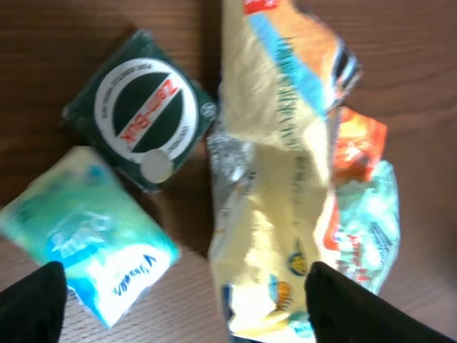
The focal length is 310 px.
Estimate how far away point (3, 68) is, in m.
0.153
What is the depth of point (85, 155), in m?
0.138
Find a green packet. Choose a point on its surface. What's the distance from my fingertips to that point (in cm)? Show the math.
Where the fingertips would meet: at (180, 281), depth ≈ 9.5 cm
Green packet: at (141, 110), depth ≈ 15.3 cm
Ahead = object depth - fingertip depth = 15.3 - 9.5 = 5.8 cm
Right of the fingertips ≈ -2.0 cm
Down from the fingertips ≈ -6.4 cm
Total distance = √(ahead² + right² + down²) = √(5.8² + (-2.0)² + (-6.4)²) = 8.9 cm
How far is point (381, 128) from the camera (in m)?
0.229
